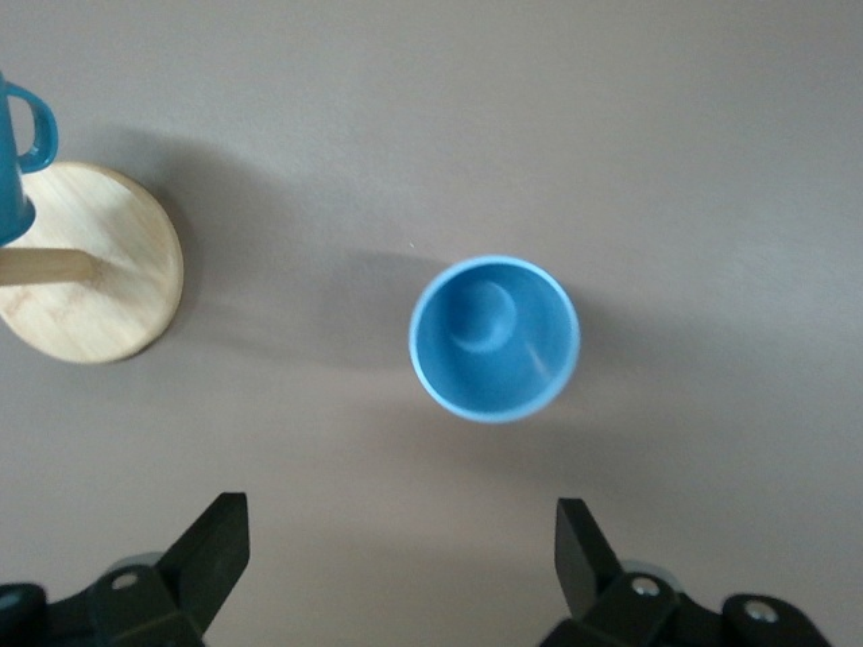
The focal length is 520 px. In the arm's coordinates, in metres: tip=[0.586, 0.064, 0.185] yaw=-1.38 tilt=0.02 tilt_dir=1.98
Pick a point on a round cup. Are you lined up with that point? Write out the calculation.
Round cup: at (495, 336)
Where the gripper would land: (426, 393)
Offset right in the image ≈ 0.047 m
Offset up in the image ≈ 0.039 m
Image right, in the arm's axes = (cos(yaw), sin(yaw)) = (cos(-1.38), sin(-1.38)) = (0.190, -0.982)
Image up, in the arm's axes = (-sin(yaw), cos(yaw)) = (0.982, 0.190)
Move = offset right * image right + offset up * image up = 0.047 * (0.190, -0.982) + 0.039 * (0.982, 0.190) = (0.047, -0.039) m
Target = tip + move = (0.586, 0.064) + (0.047, -0.039) = (0.633, 0.025) m
Length of the move = sqrt(0.047^2 + (-0.039)^2) = 0.061 m
Lined up (within 0.02 m)? 0.061 >= 0.02, so no
